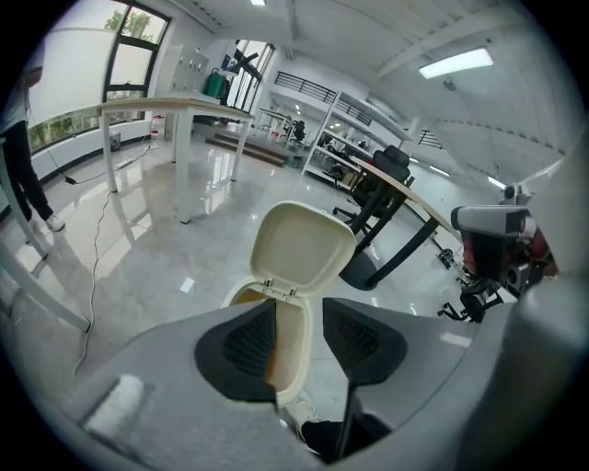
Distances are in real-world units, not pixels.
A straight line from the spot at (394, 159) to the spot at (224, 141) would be 3.06 metres long.
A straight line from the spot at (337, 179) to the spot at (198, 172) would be 2.54 metres long.
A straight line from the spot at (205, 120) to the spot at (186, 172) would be 3.81 metres long.
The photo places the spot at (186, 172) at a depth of 0.61 metres.
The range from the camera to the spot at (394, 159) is 1.36 metres.
